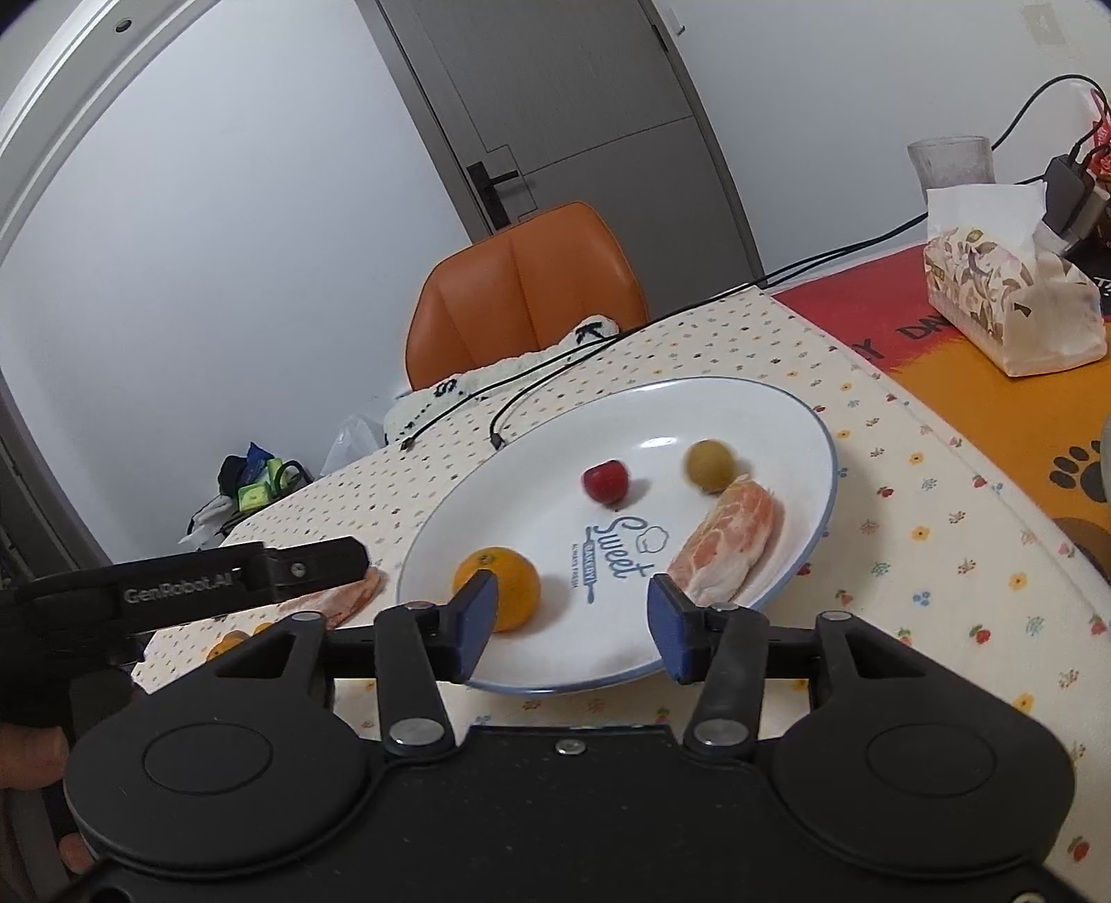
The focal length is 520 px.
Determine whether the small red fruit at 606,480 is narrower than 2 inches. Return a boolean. True
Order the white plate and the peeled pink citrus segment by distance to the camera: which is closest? The peeled pink citrus segment
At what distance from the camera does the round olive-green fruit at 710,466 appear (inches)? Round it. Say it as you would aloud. Nine inches
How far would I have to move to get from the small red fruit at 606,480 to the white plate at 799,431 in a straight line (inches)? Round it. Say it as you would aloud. Four inches
